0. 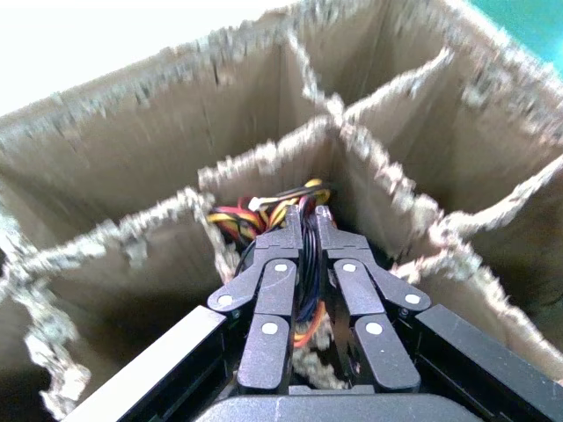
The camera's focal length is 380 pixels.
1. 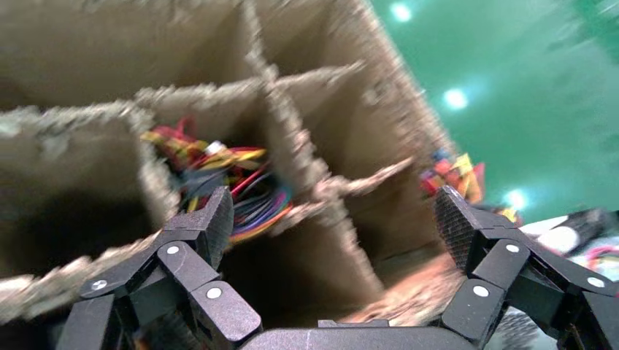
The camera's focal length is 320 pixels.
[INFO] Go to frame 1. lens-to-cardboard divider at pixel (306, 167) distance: 21 cm
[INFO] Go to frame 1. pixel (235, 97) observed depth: 20 cm
